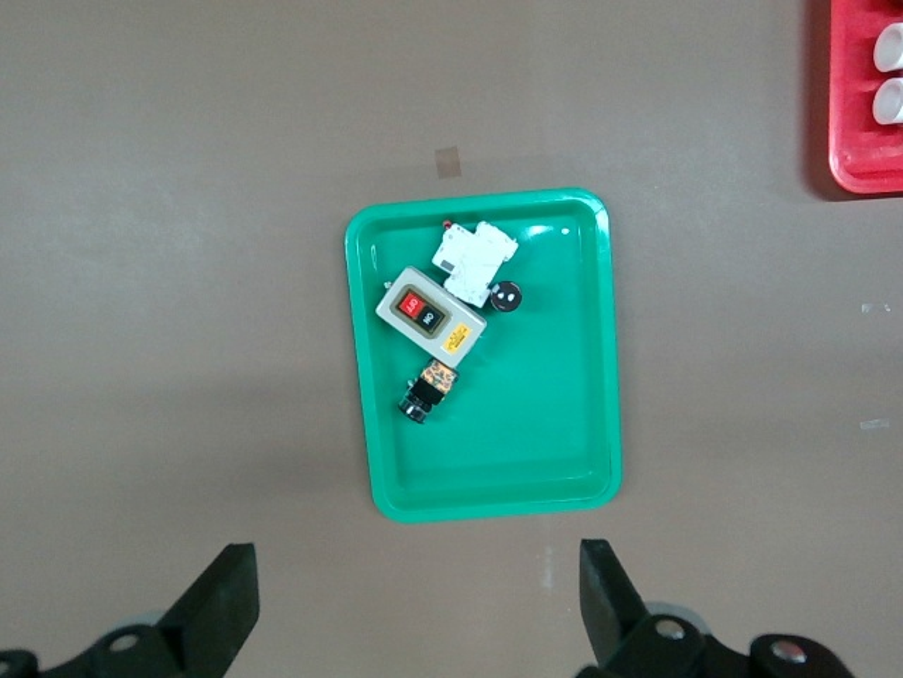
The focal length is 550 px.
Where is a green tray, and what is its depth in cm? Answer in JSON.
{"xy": [522, 438], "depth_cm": 59.6}
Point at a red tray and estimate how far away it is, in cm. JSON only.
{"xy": [864, 147], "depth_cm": 55.1}
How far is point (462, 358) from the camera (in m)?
0.535
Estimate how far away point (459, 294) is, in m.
0.543
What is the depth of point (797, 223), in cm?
56.5
